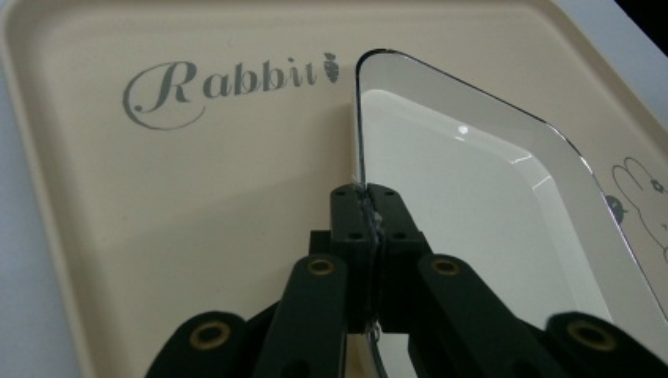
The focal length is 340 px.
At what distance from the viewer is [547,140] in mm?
202

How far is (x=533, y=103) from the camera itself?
0.24 metres

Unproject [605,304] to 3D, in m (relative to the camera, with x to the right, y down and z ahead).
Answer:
(0.138, 0.059, 0.171)

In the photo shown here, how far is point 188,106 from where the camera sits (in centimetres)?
13.7

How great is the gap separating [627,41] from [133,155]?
0.49 metres

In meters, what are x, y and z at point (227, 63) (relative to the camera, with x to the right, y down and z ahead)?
(-0.047, -0.056, 0.153)

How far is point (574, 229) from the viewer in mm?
188

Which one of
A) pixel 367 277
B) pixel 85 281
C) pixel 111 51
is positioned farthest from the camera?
pixel 111 51

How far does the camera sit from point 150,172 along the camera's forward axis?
120 mm

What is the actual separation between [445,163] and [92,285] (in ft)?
0.51

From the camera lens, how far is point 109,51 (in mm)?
134

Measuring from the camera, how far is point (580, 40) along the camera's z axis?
0.29 metres

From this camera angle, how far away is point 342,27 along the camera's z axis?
197 millimetres

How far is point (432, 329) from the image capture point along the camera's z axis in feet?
0.20

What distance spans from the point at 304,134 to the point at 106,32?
0.295ft

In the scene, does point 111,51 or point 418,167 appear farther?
point 418,167

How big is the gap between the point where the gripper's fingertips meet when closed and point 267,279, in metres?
0.04

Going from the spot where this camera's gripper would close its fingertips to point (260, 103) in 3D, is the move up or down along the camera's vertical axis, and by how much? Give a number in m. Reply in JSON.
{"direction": "up", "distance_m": 0.044}

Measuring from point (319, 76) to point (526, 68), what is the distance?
7.28 inches

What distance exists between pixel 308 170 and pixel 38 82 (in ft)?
0.33

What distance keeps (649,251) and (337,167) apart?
0.22 m

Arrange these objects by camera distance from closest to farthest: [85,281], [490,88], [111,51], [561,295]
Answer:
1. [85,281]
2. [111,51]
3. [561,295]
4. [490,88]

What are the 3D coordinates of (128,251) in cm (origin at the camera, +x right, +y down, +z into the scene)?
(-6.4, 2.0, 10.6)

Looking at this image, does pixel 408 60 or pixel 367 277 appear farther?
pixel 408 60

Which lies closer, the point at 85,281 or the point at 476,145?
the point at 85,281

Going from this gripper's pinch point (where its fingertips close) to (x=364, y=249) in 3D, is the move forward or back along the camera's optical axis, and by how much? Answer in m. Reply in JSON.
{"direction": "back", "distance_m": 0.037}

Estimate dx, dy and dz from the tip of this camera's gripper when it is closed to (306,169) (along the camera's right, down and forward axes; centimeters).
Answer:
(-2.2, -1.5, 3.2)
